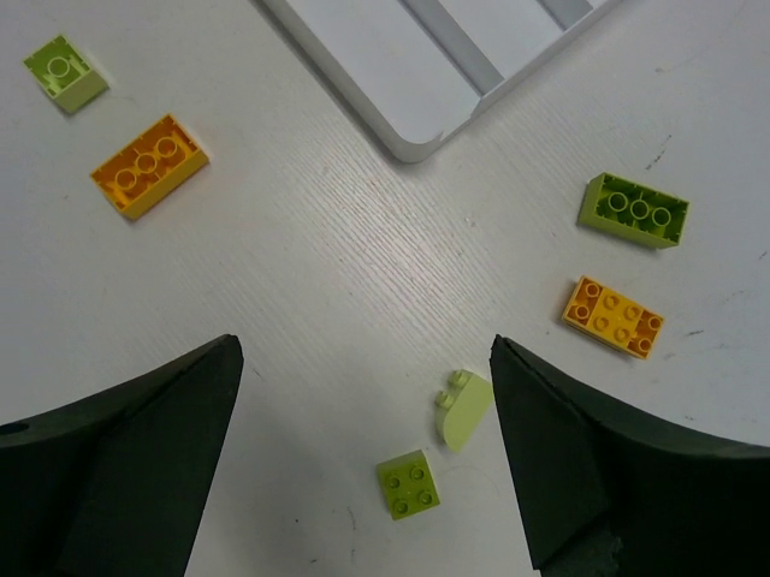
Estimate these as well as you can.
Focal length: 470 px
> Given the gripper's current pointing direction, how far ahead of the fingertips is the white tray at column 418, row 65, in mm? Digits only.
252
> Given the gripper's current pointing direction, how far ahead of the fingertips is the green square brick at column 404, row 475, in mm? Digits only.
17
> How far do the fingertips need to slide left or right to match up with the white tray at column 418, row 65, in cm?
right 2.8
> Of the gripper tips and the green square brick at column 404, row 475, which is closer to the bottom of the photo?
the green square brick at column 404, row 475
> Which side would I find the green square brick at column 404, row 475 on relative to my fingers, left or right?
right
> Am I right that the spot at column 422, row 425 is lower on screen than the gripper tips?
yes
